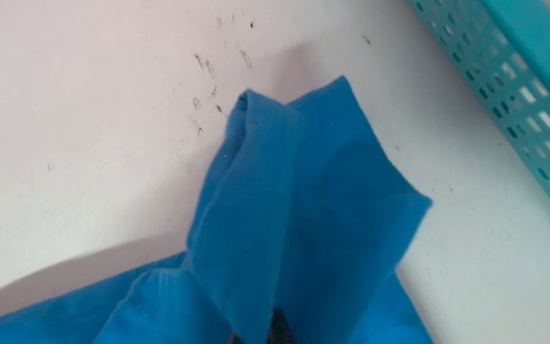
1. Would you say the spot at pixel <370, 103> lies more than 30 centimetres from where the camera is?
No
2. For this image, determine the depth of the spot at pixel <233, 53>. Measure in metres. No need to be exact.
About 0.22 metres.
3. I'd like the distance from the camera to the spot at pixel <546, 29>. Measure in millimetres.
That's 100 millimetres.
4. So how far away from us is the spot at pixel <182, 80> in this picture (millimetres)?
Depth: 222 millimetres.
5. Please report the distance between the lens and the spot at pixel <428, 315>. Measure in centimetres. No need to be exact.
Estimated at 19 centimetres.
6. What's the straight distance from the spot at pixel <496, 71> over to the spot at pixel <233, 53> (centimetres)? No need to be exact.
Roughly 14 centimetres in a straight line.
